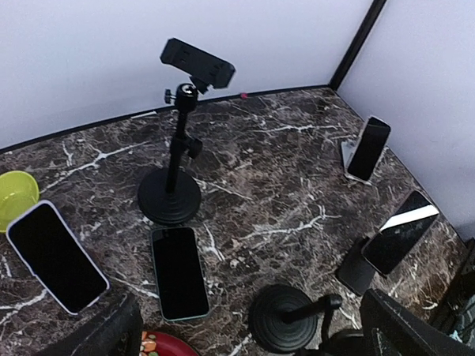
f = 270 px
Question: if the hand moves 300 mm straight ahead, does it still fall short of the white-cased phone
A) Yes B) No
Answer: B

Question: gripper has to go left to reach the white-cased phone?
A) Yes B) No
Answer: A

Question: Camera view: the tall stand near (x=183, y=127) left or right of the gripper?
A) right B) left
Answer: B

Question: Guess how far the tall stand is from the lens.
A) 202 mm B) 119 mm C) 580 mm D) 342 mm
Answer: D

